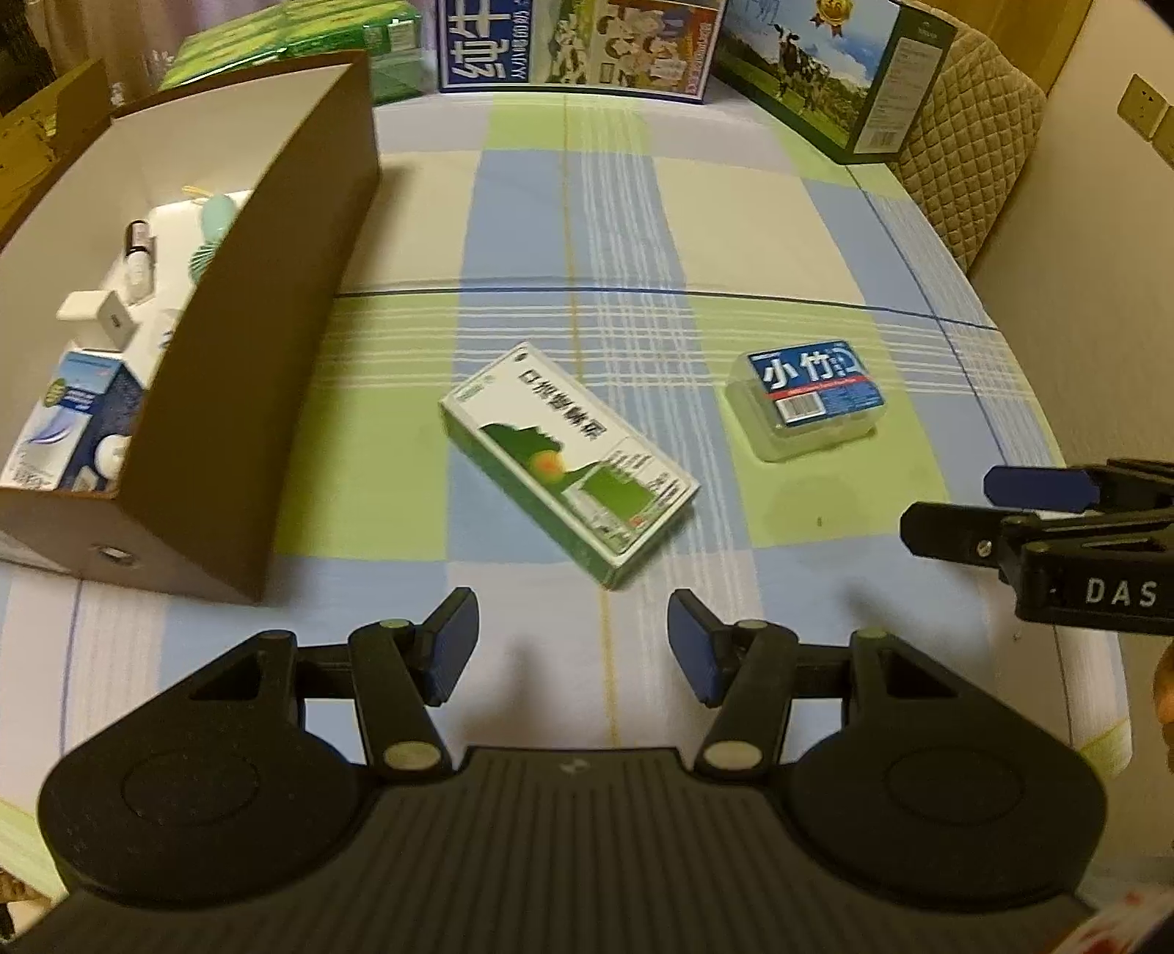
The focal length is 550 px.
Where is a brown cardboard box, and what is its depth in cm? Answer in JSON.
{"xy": [243, 382], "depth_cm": 20.1}
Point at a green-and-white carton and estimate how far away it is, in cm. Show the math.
Location: (569, 461)
Edge pixels: (475, 373), (659, 542)
Size in the image = sqrt((659 - 475)^2 + (542 - 373)^2) = 250 px
Physical size: about 11.6 cm
Depth = focal length * physical size / size in the image = 550 * 11.6 / 250 = 25.5 cm
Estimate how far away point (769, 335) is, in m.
0.328
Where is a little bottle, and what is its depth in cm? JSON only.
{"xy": [139, 257], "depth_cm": 29.7}
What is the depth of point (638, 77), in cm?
45.7
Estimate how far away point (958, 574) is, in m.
0.255
